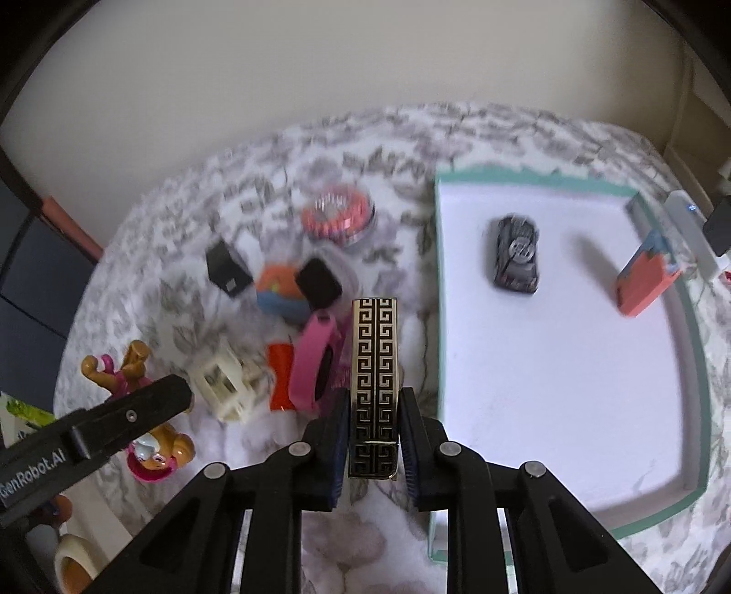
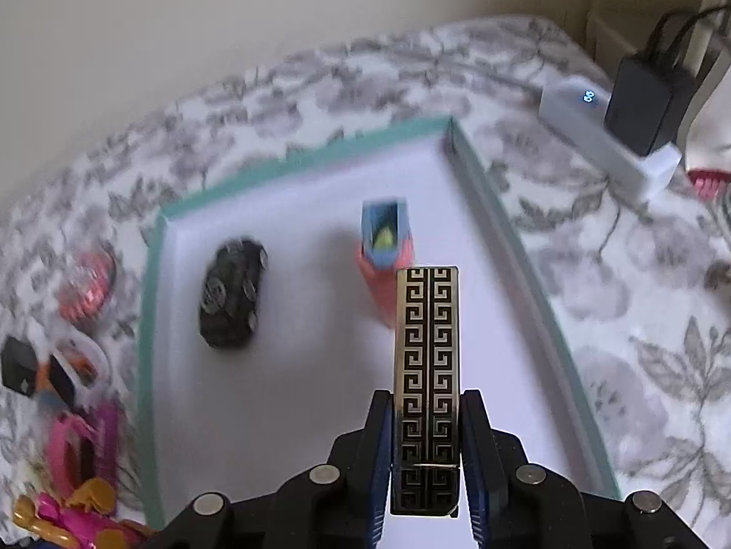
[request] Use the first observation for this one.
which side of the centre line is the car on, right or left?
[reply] right
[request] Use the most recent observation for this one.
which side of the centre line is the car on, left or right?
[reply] left
